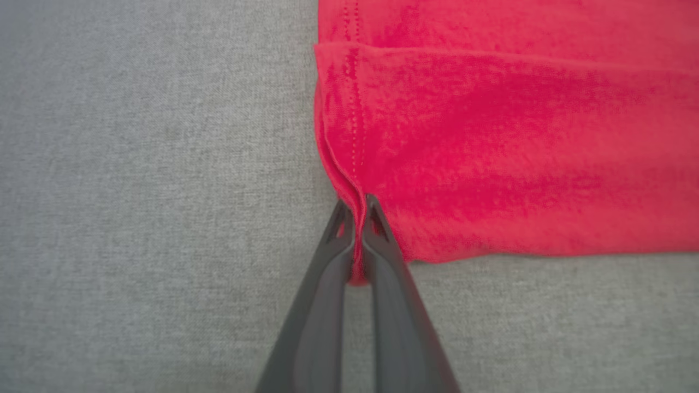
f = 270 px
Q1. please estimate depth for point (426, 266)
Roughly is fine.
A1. 10 centimetres

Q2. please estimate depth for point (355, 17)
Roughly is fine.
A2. 12 centimetres

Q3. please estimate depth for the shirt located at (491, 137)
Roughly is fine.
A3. 11 centimetres

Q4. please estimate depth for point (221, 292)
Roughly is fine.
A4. 10 centimetres

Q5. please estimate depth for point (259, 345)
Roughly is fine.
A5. 10 centimetres

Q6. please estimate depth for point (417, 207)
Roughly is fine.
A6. 10 centimetres

